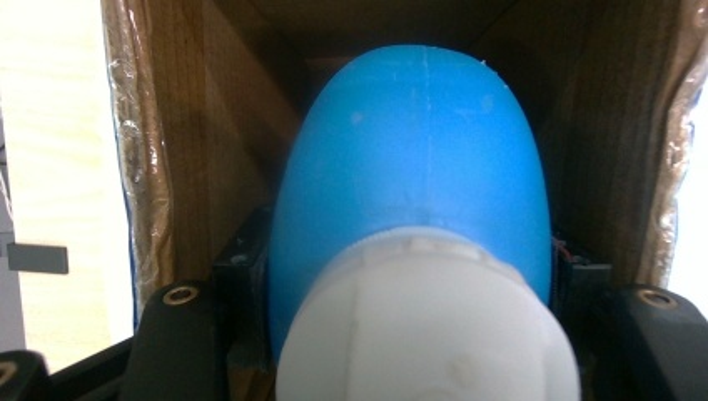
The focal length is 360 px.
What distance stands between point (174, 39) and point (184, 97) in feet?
0.039

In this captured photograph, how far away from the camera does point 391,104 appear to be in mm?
71

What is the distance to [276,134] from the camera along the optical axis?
141 millimetres

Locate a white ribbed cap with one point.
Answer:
(426, 326)

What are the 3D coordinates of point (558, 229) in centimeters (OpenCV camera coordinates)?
(4.7, 0.7, 8.1)

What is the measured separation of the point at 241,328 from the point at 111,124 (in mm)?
224

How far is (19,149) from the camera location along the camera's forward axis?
0.243 meters

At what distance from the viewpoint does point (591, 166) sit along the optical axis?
7.2 centimetres

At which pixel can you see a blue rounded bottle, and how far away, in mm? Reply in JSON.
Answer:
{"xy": [408, 157], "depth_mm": 68}

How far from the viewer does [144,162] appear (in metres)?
0.068

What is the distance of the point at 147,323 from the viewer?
0.060 meters

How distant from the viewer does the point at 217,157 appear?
0.317ft

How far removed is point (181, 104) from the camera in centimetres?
7.8

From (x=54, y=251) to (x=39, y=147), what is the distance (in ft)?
0.237

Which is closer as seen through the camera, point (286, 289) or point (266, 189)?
point (286, 289)

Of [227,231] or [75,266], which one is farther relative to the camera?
[75,266]

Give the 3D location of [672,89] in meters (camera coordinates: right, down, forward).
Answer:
(0.053, -0.019, 0.060)

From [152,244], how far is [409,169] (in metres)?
0.053

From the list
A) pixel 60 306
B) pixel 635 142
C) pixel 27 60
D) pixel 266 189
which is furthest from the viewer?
pixel 60 306
